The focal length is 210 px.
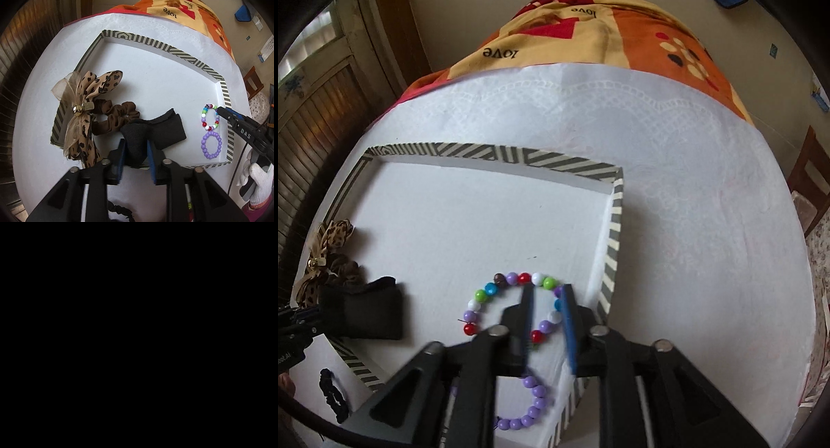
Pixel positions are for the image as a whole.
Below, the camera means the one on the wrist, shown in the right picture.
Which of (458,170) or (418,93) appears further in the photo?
(418,93)

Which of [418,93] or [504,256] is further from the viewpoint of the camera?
[418,93]

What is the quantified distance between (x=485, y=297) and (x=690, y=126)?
0.278 meters

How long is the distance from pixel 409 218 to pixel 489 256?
0.105 m

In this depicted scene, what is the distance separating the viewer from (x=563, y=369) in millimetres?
125

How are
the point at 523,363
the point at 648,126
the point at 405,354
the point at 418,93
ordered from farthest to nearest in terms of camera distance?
1. the point at 418,93
2. the point at 648,126
3. the point at 405,354
4. the point at 523,363

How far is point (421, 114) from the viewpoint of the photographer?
0.742 feet

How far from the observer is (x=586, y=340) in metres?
0.076

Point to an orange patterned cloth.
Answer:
[623, 35]

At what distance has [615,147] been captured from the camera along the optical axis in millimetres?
189

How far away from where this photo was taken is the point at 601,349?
0.070 m

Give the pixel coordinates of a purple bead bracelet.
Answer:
[537, 405]

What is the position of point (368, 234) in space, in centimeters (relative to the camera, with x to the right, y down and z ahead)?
(-20.6, -0.2, 18.5)

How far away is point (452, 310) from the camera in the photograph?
147 millimetres

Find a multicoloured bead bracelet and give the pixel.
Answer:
(485,293)

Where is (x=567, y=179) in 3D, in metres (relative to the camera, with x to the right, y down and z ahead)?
(0.020, -0.049, 0.180)

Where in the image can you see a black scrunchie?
(333, 396)

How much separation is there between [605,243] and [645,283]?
0.048 m

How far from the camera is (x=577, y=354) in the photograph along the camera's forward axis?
69 millimetres

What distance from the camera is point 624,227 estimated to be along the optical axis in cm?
17.5

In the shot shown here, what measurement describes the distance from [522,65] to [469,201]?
200mm
